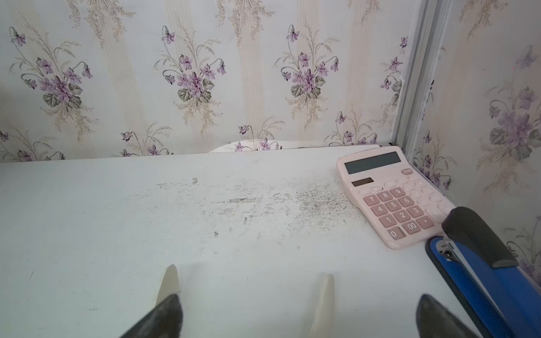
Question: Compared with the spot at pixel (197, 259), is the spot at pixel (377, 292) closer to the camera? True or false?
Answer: true

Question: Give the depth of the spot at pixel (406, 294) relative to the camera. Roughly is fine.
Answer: The picture puts the spot at pixel (406, 294) at a depth of 8 in.

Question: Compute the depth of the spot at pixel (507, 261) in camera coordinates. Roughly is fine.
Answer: The distance from the camera to the spot at pixel (507, 261) is 7 in.

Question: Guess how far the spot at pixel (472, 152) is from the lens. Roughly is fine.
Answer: The estimated depth of the spot at pixel (472, 152) from the camera is 14 in.

